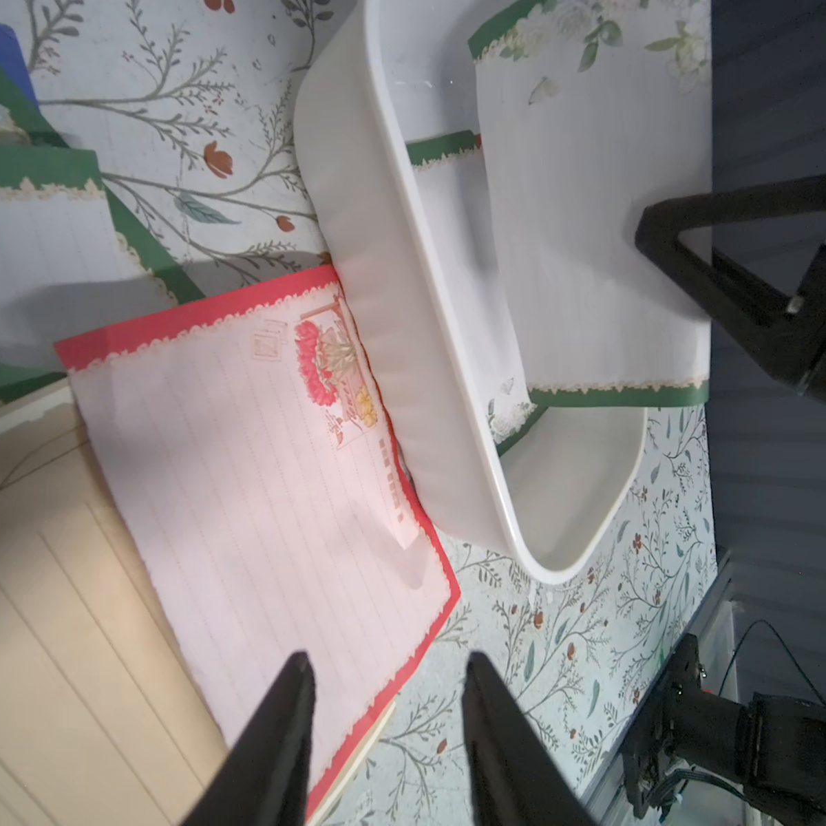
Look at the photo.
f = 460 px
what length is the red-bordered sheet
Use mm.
178
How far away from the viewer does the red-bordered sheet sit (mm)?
166
